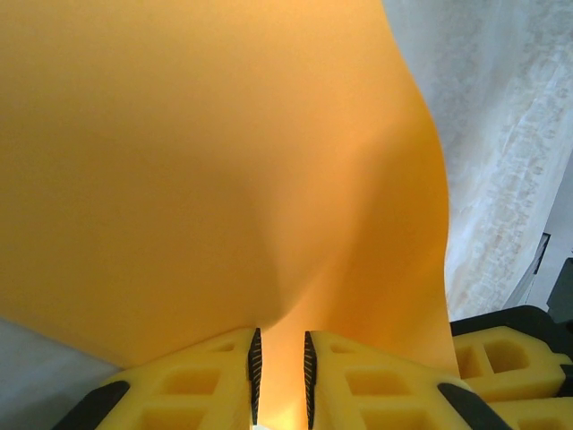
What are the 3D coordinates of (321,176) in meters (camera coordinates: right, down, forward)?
(0.011, -0.011, 0.093)

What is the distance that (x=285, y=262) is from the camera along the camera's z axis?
0.306ft

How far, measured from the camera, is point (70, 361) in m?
0.061

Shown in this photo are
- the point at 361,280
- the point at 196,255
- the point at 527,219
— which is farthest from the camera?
the point at 527,219

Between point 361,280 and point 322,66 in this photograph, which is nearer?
point 322,66

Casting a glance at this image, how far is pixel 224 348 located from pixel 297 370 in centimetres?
4.4

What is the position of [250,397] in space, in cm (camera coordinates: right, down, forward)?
(-0.7, 4.4, 8.5)

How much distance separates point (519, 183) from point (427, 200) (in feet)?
0.705

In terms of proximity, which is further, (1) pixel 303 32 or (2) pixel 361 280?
(2) pixel 361 280

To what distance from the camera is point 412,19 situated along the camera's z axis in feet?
0.335

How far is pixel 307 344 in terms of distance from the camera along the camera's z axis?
8.8 centimetres

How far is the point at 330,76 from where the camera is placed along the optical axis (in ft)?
0.275

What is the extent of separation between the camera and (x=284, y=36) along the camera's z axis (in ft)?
0.231

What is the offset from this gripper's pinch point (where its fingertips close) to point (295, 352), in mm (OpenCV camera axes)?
(4, 8, 16)

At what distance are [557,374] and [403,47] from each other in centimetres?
10.1

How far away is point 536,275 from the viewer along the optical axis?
623 millimetres

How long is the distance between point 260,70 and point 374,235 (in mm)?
71

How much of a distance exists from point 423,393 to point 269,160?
0.054m

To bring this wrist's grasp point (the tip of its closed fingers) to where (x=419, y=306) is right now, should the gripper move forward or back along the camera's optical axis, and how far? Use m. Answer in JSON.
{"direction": "forward", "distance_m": 0.022}

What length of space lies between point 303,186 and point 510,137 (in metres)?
0.195

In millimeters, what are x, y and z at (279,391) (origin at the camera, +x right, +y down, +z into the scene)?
(0, 55, 112)

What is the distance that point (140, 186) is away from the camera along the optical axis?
2.34 inches

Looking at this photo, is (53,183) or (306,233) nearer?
(53,183)

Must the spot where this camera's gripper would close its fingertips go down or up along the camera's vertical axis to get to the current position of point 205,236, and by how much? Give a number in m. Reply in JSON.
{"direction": "up", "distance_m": 0.031}

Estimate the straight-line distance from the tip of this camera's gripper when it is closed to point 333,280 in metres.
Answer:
0.029

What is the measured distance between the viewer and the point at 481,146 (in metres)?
0.183

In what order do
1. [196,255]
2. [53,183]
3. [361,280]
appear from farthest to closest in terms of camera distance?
[361,280], [196,255], [53,183]
